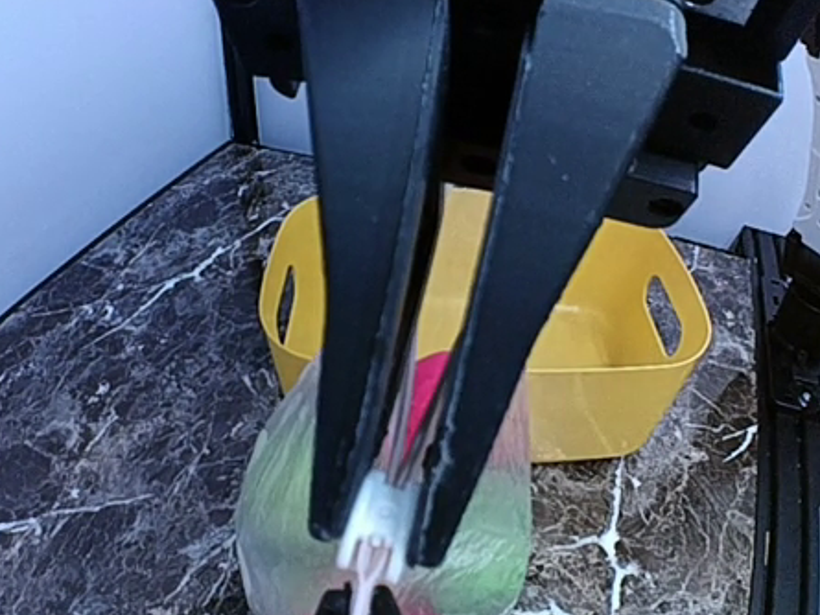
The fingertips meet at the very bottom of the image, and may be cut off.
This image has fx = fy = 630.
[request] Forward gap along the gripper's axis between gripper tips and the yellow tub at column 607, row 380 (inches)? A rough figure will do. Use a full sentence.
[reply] The forward offset of the yellow tub from the gripper's fingertips along the tool axis is 9 in.
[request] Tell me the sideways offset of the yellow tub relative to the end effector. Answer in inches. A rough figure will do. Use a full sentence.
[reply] The left/right displacement of the yellow tub relative to the tool tip is 6 in to the right.
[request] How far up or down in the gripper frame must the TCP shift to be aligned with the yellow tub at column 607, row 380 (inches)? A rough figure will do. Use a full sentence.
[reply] For the arm to point straight at the yellow tub at column 607, row 380, its up/down shift in the gripper frame is 5 in down.
